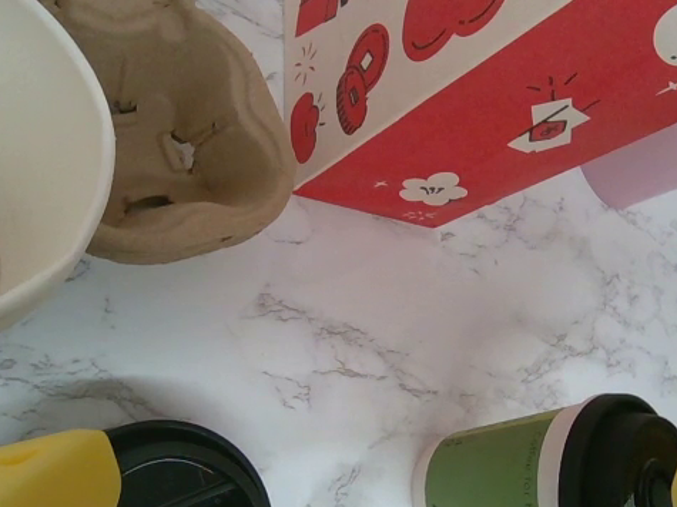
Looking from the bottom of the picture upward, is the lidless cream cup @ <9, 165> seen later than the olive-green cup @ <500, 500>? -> yes
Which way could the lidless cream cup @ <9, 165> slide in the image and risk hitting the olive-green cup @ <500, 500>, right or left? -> right
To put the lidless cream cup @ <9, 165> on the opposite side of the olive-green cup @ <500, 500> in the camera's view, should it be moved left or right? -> right
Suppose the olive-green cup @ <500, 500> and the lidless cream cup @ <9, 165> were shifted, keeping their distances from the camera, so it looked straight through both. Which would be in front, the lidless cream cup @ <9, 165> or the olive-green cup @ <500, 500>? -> the lidless cream cup
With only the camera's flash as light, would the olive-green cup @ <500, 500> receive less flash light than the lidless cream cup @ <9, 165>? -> yes
